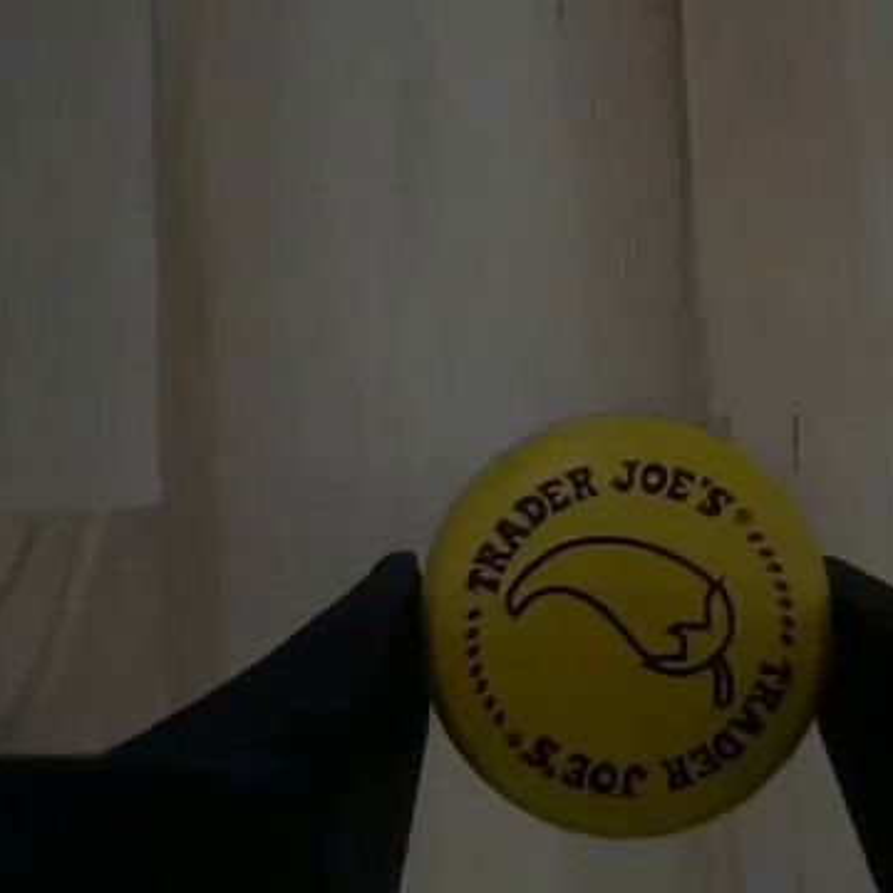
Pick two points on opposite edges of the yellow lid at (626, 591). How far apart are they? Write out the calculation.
Physical size: about 4.7 cm
Edges: (626, 417), (626, 834)
Apparent size = 834 - 417 = 417 px
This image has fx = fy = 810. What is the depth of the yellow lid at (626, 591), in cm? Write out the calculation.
Distance = focal length * physical size / apparent size = 810 * 4.7 / 417 = 9.1 cm
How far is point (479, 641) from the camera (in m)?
0.09
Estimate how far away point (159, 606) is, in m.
0.20
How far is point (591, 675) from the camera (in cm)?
9.1
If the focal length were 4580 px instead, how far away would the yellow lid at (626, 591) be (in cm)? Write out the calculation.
Distance = focal length * physical size / apparent size = 4580 * 4.7 / 417 = 51.6 cm
